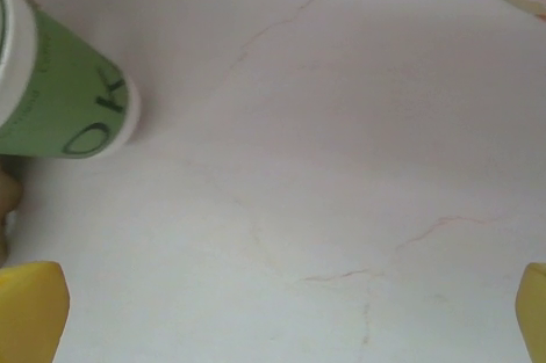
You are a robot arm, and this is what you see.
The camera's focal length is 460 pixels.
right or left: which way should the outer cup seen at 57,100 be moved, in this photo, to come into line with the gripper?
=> right
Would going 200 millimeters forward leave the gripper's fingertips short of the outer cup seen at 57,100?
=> no
